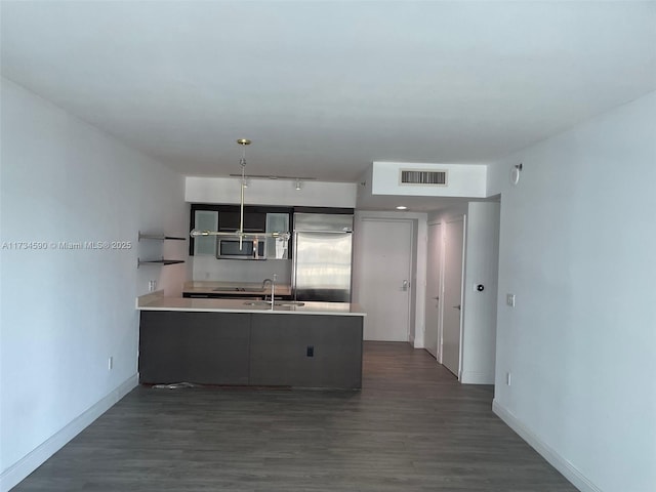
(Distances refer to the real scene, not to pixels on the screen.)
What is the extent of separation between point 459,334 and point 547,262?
2.21m

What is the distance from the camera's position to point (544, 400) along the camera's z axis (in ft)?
11.9

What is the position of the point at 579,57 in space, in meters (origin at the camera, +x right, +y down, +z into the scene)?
(1.11, -0.83, 2.13)

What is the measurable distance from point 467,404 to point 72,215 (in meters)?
3.93

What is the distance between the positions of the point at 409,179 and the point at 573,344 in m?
2.32

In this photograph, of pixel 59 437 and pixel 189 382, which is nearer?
pixel 59 437

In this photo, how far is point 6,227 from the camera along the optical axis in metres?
2.76

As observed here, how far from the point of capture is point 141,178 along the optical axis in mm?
4941

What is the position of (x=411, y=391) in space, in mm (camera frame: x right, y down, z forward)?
(892, 1549, 5145)

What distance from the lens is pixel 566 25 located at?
183 centimetres

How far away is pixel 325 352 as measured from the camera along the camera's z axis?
17.1 ft

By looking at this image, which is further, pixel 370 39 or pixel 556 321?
pixel 556 321

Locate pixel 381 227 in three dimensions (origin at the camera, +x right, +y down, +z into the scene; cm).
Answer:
(86, -30, 773)

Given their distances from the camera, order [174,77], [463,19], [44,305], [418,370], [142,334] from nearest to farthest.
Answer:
[463,19] → [174,77] → [44,305] → [142,334] → [418,370]

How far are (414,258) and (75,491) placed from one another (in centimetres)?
567

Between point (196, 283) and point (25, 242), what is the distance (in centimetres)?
432

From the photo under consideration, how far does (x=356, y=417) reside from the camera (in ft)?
14.1

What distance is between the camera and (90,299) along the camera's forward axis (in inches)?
153

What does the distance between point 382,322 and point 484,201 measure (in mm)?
3104

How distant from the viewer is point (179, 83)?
8.64 feet

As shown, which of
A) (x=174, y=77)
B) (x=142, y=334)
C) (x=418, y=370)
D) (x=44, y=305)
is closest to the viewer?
(x=174, y=77)

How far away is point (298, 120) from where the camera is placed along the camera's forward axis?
3.36 metres

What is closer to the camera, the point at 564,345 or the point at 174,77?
the point at 174,77
